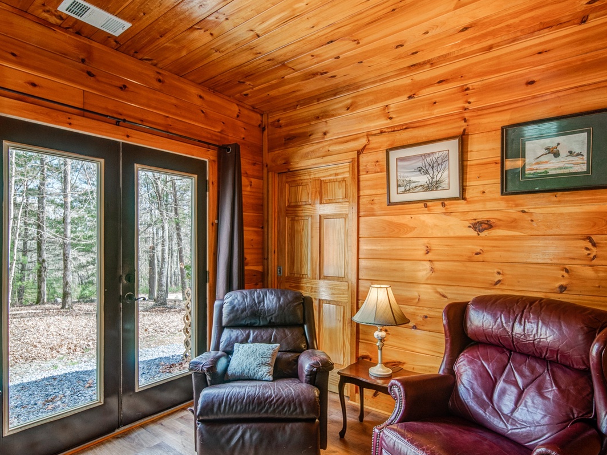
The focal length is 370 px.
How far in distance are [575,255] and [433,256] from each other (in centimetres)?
84

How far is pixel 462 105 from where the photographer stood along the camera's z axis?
2837mm

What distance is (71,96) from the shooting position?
8.12ft

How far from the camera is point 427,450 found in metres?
1.62

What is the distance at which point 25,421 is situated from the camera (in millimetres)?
2109

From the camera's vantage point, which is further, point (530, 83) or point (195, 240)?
point (195, 240)

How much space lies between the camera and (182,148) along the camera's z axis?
3.13 m

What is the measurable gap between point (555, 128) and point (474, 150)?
0.47m

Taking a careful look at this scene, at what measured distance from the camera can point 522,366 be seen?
1.98 metres

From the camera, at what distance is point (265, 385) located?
2.19 meters

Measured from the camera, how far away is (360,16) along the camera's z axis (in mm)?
2386

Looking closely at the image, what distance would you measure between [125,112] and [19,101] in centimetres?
68

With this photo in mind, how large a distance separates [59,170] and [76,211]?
0.29 meters

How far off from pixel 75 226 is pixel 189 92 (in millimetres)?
1507

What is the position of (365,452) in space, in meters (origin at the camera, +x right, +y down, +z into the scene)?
(0.42, 1.54, 2.44)

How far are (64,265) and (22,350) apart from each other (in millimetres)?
575

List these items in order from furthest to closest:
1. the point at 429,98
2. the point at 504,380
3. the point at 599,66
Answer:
the point at 429,98
the point at 599,66
the point at 504,380

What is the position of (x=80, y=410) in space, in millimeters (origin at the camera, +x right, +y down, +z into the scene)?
(-1528, 1254, 2353)

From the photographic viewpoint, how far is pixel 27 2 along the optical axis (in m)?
2.17

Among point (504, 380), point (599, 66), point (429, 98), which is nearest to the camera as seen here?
point (504, 380)

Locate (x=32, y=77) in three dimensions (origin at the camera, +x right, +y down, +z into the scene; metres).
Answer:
(-1.70, -0.93, 2.29)

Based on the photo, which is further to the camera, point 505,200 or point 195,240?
point 195,240

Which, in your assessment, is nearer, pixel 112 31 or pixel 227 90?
pixel 112 31
